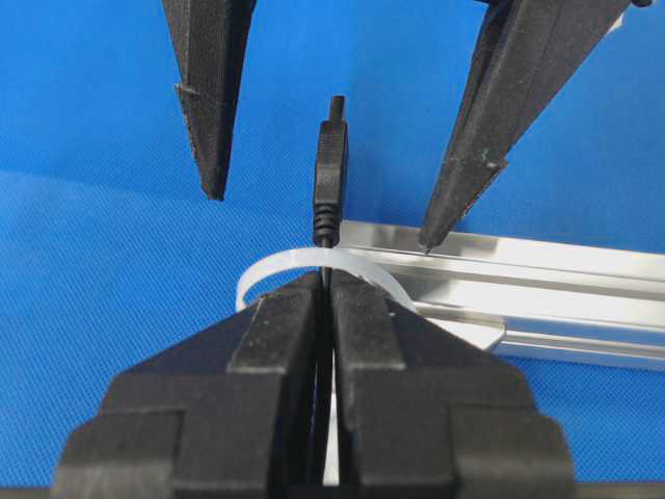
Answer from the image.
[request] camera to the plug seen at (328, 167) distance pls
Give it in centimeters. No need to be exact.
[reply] It's 15 centimeters away.
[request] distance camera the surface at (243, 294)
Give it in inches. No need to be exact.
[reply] I'd estimate 6 inches.
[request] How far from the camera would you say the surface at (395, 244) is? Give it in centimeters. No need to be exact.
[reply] Estimated at 21 centimeters.
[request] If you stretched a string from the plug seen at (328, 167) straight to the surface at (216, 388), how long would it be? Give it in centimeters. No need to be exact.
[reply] Straight line: 7 centimeters.
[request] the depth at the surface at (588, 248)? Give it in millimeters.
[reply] The camera is 211 millimeters from the surface at (588, 248).
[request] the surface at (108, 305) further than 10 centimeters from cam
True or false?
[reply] True.
